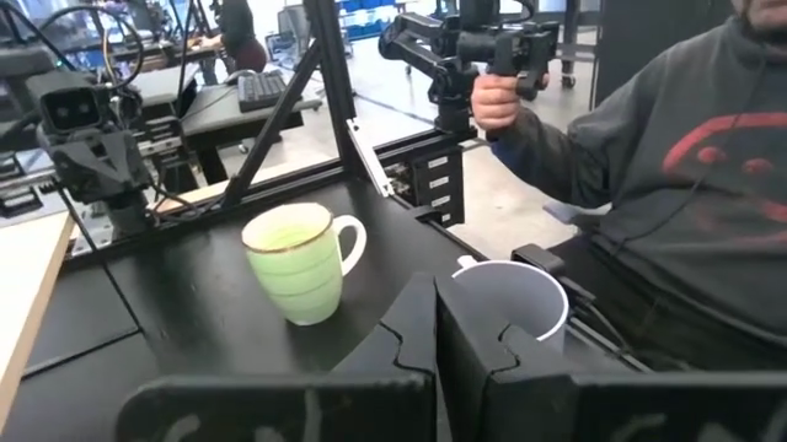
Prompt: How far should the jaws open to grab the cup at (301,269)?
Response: Roughly 10.4 cm

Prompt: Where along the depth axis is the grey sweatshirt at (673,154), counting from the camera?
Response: Roughly 68.7 cm

